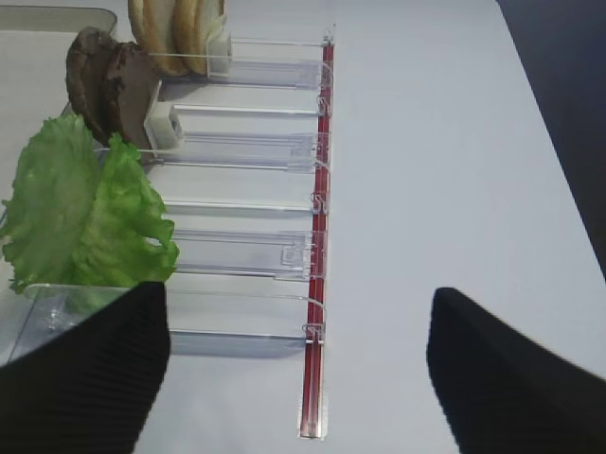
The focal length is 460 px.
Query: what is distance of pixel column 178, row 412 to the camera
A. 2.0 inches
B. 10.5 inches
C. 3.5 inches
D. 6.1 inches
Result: B
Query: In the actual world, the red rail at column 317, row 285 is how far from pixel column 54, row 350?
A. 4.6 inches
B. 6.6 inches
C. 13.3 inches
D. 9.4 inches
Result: D
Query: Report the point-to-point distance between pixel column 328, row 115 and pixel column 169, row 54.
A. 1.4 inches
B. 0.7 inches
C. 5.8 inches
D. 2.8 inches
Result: C
